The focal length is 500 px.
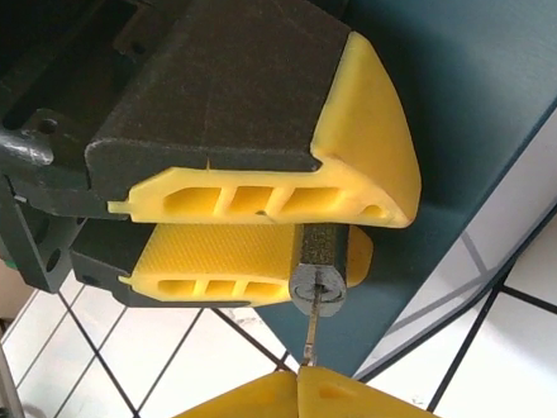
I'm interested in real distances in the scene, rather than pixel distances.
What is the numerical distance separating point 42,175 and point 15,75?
0.060 ft

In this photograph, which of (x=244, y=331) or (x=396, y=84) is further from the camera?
(x=244, y=331)

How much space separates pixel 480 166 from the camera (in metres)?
0.110

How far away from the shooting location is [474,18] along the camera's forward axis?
102 mm

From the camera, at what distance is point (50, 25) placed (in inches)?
3.56

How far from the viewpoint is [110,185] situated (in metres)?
0.087

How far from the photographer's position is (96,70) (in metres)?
0.097

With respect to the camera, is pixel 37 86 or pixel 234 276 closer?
pixel 37 86

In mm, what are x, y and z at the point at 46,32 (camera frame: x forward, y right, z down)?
(90, -42, -32)

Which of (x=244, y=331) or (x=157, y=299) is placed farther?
(x=244, y=331)

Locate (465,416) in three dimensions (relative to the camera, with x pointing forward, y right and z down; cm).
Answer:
(23.1, 8.8, 9.7)

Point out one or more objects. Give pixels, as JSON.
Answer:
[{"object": "key", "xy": [310, 337]}]

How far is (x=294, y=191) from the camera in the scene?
3.89 inches

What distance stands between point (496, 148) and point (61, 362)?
493 millimetres

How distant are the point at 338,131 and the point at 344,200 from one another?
15 millimetres

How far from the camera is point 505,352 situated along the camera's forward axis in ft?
0.767

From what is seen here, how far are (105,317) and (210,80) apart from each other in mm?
438

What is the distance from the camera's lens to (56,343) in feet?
1.689
